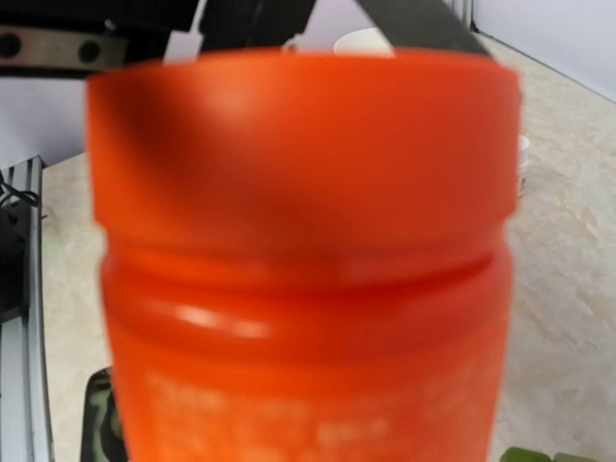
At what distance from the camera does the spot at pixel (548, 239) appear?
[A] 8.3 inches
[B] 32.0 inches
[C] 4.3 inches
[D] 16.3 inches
[D] 16.3 inches
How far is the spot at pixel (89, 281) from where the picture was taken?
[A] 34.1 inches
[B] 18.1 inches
[B] 18.1 inches
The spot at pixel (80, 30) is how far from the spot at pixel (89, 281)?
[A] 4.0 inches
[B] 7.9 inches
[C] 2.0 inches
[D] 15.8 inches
[D] 15.8 inches
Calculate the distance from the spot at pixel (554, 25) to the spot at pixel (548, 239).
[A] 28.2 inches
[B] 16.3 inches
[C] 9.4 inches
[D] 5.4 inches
[B] 16.3 inches
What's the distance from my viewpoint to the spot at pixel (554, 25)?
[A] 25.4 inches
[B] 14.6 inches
[A] 25.4 inches
